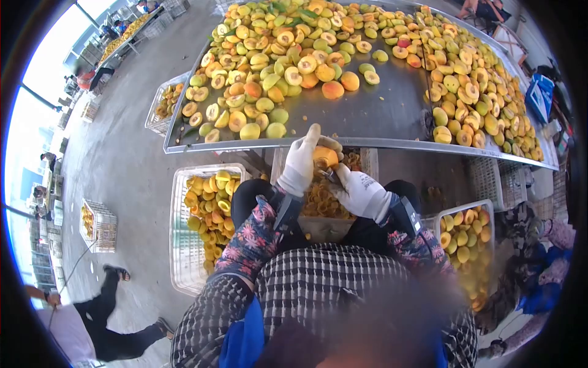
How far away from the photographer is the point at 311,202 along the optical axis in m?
0.75

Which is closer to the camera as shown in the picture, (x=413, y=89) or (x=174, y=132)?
(x=413, y=89)

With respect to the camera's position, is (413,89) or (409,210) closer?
(409,210)

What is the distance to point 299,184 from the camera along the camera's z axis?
13.48 inches

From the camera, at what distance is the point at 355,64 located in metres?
0.61

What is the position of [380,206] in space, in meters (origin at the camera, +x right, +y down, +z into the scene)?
(0.158, 0.045, 0.314)

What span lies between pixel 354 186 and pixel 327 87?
34.8 centimetres

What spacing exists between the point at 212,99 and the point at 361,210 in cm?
67.2

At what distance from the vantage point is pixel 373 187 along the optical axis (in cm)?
32.7

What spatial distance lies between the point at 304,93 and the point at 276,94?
11.0 centimetres

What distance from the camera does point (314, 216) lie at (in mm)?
743

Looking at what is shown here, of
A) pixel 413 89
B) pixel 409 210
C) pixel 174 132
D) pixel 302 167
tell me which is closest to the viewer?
pixel 409 210

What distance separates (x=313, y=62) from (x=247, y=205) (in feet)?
1.48

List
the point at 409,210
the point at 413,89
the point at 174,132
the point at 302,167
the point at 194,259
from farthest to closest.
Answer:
the point at 194,259 → the point at 174,132 → the point at 413,89 → the point at 302,167 → the point at 409,210

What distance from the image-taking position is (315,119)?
52.1 centimetres

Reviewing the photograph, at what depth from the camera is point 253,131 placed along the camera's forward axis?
506mm

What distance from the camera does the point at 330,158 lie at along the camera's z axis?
14.02 inches

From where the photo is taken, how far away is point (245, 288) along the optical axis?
0.25 meters

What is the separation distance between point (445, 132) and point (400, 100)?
177mm

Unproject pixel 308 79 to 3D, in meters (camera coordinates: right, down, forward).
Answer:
(0.046, -0.314, 0.521)

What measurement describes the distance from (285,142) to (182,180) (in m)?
0.55

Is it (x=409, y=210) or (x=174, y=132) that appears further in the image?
(x=174, y=132)

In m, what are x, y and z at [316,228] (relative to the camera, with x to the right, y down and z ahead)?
(0.104, 0.217, 0.837)
